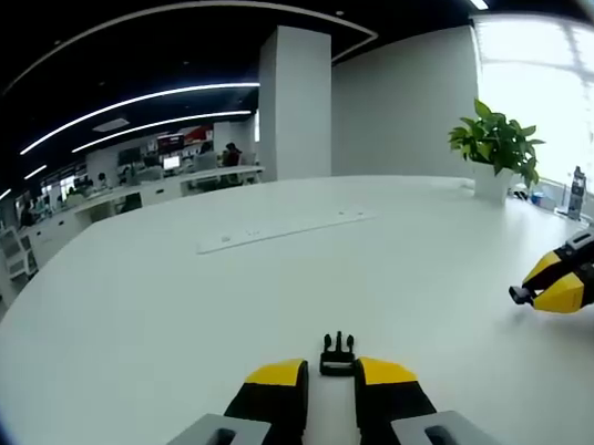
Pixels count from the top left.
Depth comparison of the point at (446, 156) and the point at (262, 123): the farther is the point at (262, 123).
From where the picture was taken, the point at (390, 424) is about 4.5 centimeters away.
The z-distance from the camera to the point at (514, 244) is 25.7 centimeters.
